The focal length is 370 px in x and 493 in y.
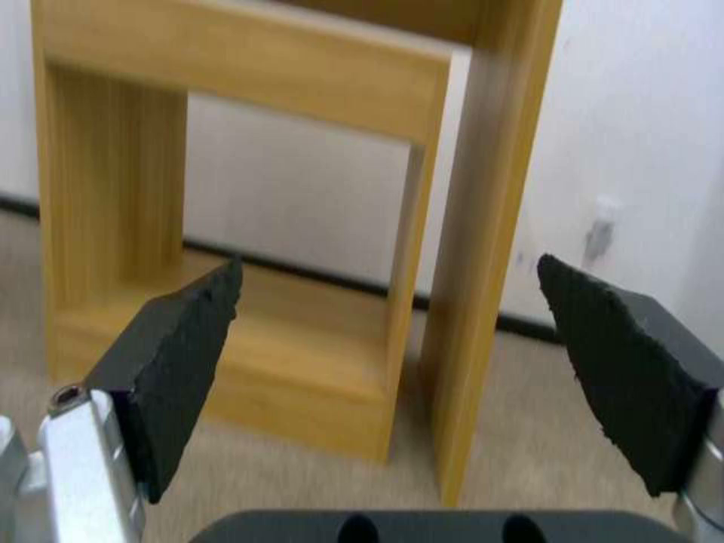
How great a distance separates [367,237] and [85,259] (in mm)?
764

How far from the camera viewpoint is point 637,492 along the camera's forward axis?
684 millimetres

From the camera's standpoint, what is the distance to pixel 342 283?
124.4 centimetres

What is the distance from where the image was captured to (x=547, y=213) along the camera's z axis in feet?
3.81

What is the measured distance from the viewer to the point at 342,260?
4.054 feet

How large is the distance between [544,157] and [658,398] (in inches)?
47.28

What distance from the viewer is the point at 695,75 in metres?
1.05

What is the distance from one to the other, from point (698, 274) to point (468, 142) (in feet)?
3.31

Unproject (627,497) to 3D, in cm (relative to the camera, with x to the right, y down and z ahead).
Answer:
(49.2, 31.8, 67.0)

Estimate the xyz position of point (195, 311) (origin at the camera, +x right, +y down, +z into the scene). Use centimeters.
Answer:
(-4.2, 0.8, 9.2)

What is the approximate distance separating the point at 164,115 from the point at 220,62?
1.240 ft

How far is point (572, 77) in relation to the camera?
108.4cm

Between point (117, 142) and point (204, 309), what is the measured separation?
74.5 centimetres

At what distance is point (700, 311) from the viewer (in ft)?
3.88

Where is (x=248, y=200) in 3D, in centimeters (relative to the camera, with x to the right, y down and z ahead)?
(-37.7, -17.1, 121.4)

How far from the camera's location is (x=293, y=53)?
51.2 cm

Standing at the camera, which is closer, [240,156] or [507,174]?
[507,174]

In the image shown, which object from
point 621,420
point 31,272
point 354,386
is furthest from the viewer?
point 31,272

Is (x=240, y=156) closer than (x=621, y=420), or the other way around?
(x=621, y=420)

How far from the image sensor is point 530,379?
990 mm

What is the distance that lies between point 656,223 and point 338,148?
3.327 ft

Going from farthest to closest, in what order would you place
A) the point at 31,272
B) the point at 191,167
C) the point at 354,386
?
the point at 191,167 → the point at 31,272 → the point at 354,386
